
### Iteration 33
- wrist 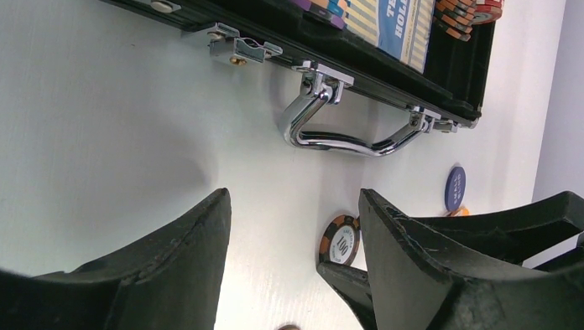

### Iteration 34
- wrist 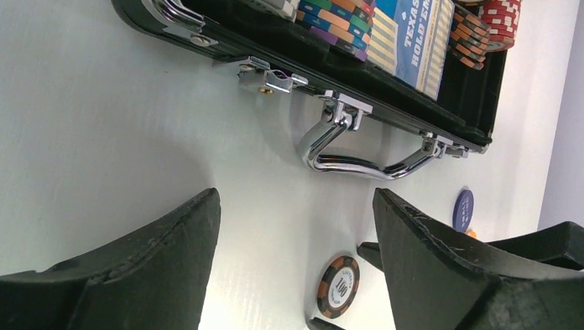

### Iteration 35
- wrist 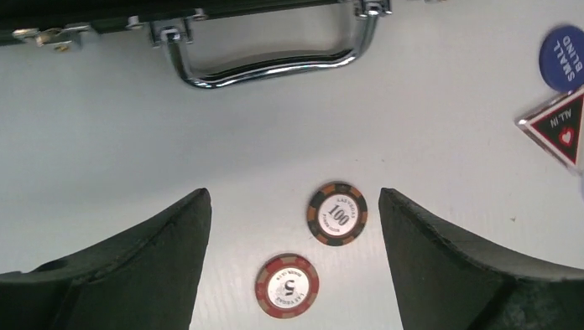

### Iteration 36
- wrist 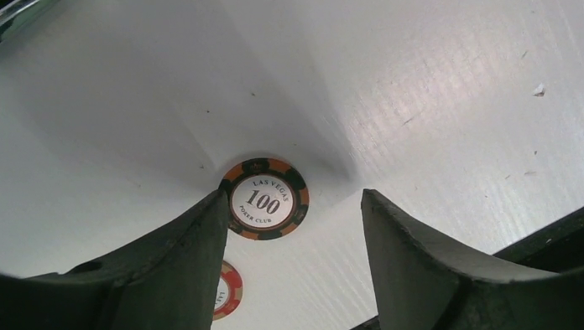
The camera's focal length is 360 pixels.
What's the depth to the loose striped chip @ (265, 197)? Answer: 158 millimeters
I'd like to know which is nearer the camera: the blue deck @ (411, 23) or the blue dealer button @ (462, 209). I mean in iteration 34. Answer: the blue deck
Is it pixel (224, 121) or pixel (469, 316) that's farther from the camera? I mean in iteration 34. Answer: pixel (224, 121)
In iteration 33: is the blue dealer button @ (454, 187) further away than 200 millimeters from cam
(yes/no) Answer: yes
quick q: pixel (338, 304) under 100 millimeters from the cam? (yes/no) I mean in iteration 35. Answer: no
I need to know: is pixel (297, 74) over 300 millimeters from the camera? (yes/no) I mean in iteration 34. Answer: no
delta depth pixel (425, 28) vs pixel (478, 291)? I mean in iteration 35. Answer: 160 millimeters
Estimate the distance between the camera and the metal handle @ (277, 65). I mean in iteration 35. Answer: 199 millimeters
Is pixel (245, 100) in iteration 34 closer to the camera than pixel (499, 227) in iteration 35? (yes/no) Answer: yes
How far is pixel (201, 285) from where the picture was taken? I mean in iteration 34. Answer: 125 millimeters
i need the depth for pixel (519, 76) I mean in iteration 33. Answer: 513 millimeters
